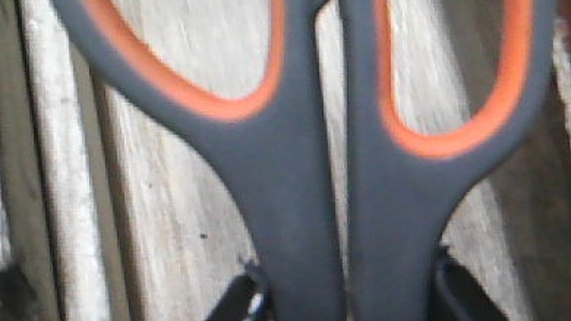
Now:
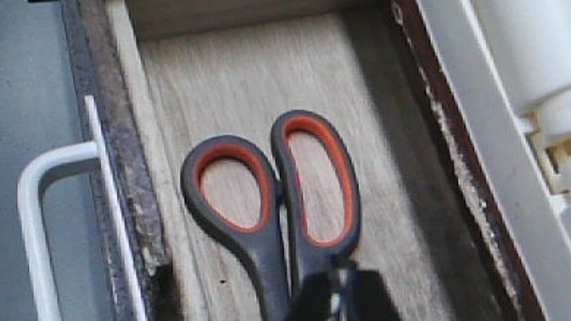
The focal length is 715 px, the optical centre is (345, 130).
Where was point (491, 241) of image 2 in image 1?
out of view
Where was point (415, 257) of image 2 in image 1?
[477, 228]
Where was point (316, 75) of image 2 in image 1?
out of view
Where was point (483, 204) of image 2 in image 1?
out of view
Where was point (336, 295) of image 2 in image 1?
on the gripper
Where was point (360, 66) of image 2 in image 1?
out of view
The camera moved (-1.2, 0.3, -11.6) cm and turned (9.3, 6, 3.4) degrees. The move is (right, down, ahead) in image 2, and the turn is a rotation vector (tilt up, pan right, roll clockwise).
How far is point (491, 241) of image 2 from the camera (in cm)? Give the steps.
In image 1: out of view, so can't triangulate
Depth by eye ≈ 23.1 cm
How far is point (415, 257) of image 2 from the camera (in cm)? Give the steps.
In image 1: (477, 228)
Lens distortion: small
Without the rotation = (477, 228) rotated by (-9.3, -6, -3.4) degrees = (413, 342)
Disparity in y = 342 − 257 = 85 px
Pixels from centre = 342 − 130 = 212 px
Depth = (focal length × move down − pixels from centre × move ahead) ÷ disparity = (715 × 0.3 − 212 × (-11.6)) ÷ 85 = (214.5 − (-2459.2)) ÷ 85 = 2673.7 ÷ 85 = 31.5 cm
